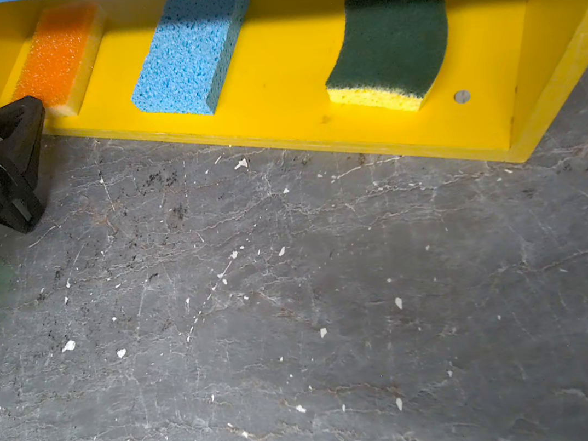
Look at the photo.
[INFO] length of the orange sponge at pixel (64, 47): 11cm
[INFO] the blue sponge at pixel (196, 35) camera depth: 31cm
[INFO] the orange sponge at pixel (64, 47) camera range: 36cm
